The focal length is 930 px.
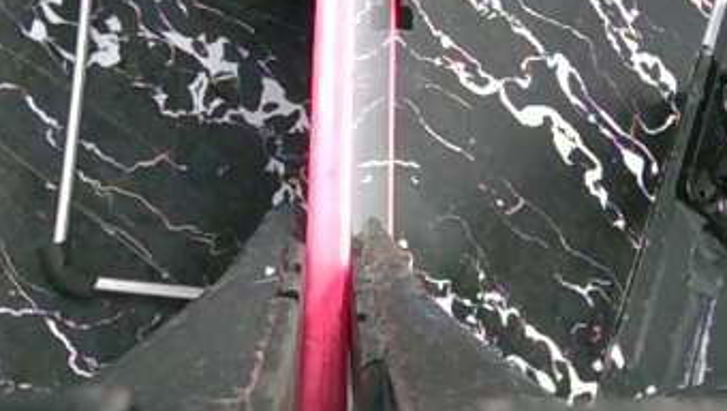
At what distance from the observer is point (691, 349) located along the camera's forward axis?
0.571m

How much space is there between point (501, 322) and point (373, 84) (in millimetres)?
363

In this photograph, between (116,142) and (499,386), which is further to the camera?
(116,142)

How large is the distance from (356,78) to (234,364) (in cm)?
6.0

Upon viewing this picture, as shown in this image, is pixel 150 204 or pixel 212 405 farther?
pixel 150 204

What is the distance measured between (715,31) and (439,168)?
0.308 metres

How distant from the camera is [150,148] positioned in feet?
1.292

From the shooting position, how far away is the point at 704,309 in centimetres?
58.8

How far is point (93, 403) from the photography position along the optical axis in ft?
0.112

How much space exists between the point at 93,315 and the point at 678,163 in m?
0.399

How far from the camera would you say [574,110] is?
56.0 cm

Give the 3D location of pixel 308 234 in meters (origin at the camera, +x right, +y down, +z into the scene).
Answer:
(-0.008, 0.004, 0.127)

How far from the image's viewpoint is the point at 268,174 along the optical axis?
0.425 metres

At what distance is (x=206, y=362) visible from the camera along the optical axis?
8.4cm

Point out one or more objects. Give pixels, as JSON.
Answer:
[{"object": "thin wire stand", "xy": [73, 118]}]

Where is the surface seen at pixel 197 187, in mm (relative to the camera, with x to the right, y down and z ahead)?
(-73, -9, 403)

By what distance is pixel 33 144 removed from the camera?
1.194 feet

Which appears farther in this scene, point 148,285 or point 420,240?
point 420,240
